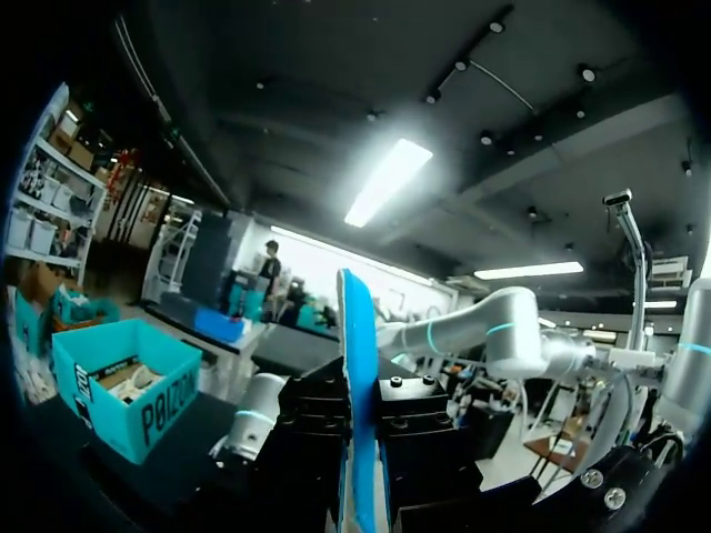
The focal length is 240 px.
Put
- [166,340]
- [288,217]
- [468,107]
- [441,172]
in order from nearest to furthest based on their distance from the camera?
[166,340] → [468,107] → [441,172] → [288,217]

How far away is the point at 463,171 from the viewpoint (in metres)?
2.19

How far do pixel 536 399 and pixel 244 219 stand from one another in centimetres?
615.6

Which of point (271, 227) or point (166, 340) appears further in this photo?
point (271, 227)

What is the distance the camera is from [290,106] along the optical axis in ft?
6.35

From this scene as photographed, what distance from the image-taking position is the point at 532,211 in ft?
7.38

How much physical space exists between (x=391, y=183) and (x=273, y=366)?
72.07 inches

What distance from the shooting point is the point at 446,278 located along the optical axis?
455.1 centimetres

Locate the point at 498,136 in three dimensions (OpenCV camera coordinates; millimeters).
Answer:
(1195, -1206, 1555)

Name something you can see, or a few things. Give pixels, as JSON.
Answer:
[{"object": "insole", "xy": [358, 366]}]

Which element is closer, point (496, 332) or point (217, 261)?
point (496, 332)

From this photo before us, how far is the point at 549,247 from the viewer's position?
2693mm

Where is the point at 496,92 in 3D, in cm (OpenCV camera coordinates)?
(99.5, -134.4, 114.3)

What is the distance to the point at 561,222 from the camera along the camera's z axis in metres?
2.12

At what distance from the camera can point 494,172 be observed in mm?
1784

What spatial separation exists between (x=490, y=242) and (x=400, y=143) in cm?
242.6

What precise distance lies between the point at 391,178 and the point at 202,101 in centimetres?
254.1

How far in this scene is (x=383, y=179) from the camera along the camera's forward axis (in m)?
2.09
